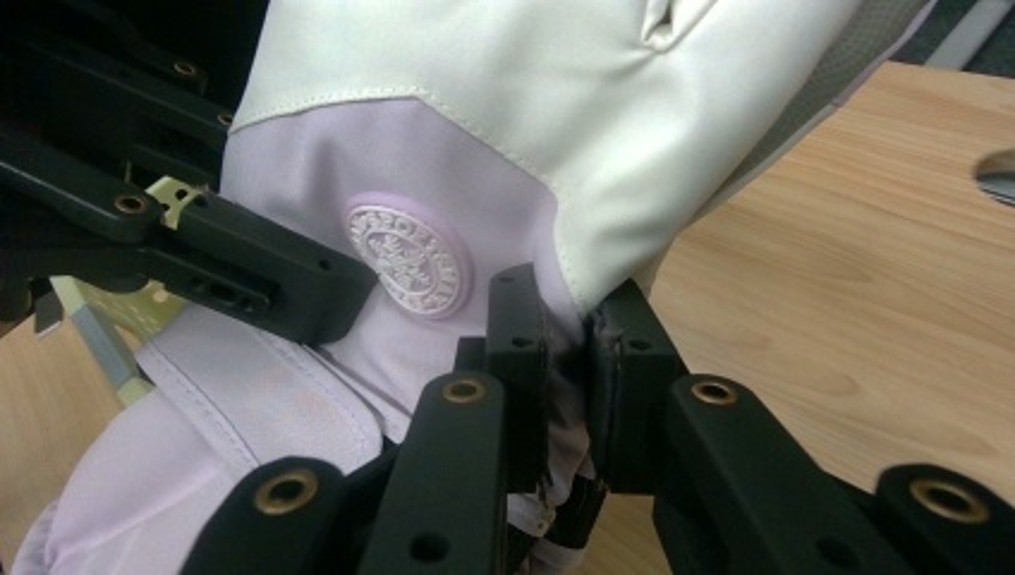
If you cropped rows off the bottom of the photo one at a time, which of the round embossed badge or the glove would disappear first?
the round embossed badge
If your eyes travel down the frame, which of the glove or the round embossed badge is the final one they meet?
the round embossed badge
